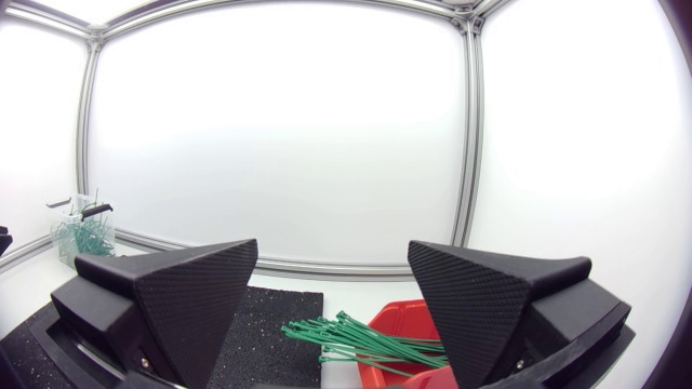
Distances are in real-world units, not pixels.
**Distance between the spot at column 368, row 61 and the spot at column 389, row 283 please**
about 584 mm

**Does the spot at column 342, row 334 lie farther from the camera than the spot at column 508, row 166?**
nope

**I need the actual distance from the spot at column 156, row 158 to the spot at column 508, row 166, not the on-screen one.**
about 940 mm

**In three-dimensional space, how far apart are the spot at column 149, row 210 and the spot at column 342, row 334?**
about 694 mm

